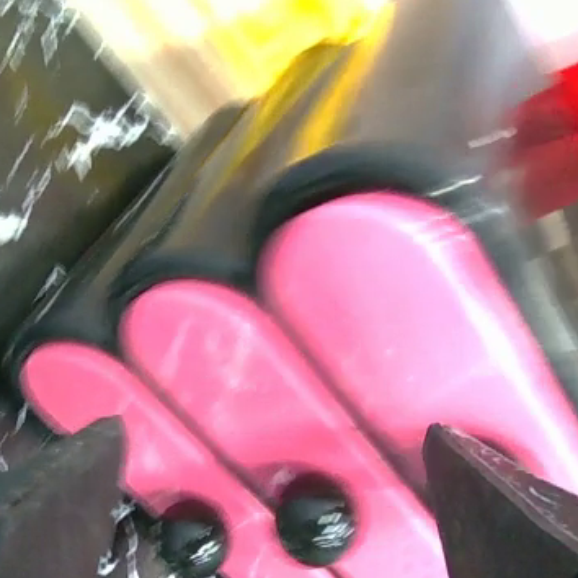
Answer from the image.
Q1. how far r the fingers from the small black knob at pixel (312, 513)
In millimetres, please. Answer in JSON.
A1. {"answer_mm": 57}

